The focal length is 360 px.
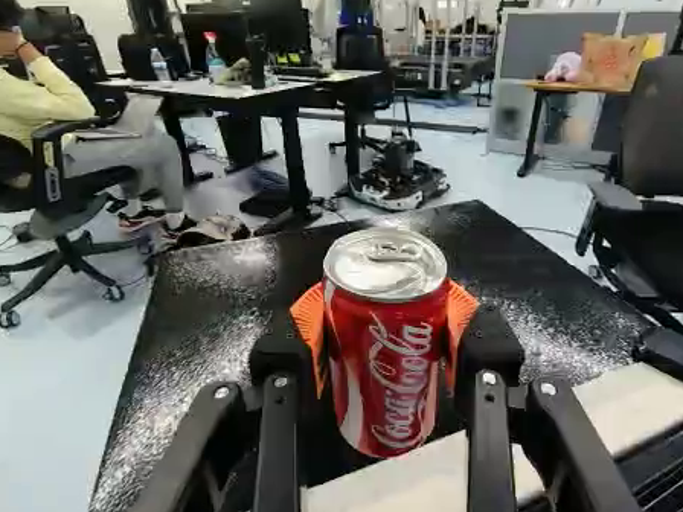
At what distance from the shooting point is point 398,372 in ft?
0.540

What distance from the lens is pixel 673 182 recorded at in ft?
3.538

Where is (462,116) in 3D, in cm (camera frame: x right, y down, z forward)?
(164.7, -189.3, 467.9)

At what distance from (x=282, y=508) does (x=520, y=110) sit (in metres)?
3.725

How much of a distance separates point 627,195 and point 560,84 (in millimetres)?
1721

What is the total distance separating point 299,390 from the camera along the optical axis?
132 mm

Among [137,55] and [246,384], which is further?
[137,55]

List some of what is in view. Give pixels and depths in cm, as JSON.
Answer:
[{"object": "red drink can", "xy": [387, 363], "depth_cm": 16.2}, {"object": "desk", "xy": [208, 89], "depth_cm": 190.3}]

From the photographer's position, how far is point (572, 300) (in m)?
0.359

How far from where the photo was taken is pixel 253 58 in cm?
180.9

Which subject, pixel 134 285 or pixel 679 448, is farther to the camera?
pixel 134 285

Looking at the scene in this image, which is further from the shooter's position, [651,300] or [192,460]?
[651,300]

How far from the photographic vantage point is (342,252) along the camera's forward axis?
0.558ft

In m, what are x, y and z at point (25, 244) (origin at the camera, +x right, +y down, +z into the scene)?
(-1.796, -0.072, 2.285)

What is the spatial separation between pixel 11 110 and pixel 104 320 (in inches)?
33.77

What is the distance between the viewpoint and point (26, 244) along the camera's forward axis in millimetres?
2283

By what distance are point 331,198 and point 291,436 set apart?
249.4 centimetres

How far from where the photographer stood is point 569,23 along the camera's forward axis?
2.538m
